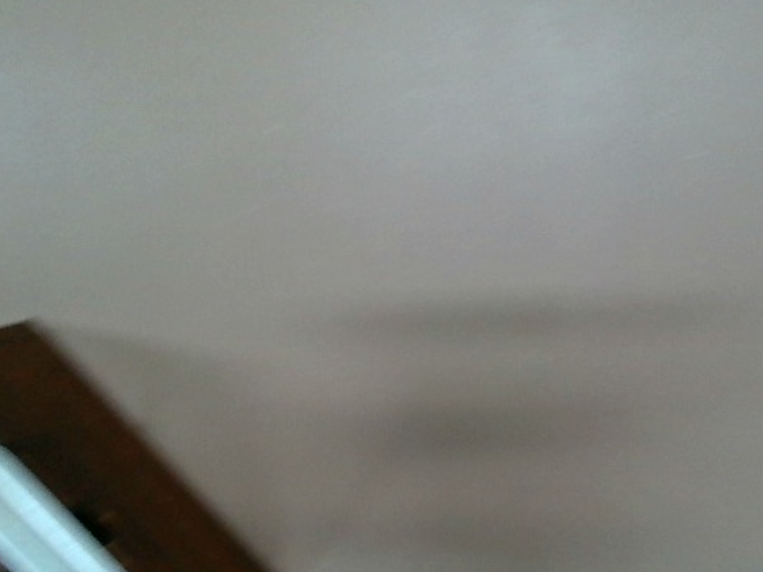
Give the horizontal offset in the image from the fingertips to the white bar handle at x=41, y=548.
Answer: left: 28.1 centimetres
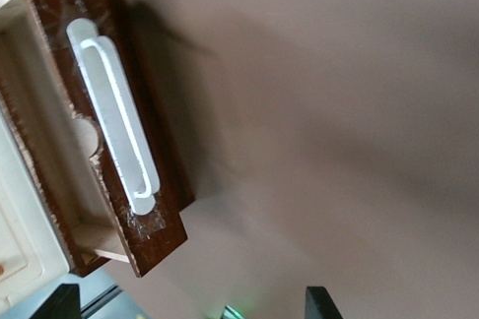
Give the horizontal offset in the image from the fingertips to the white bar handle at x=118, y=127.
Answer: left: 8.8 centimetres
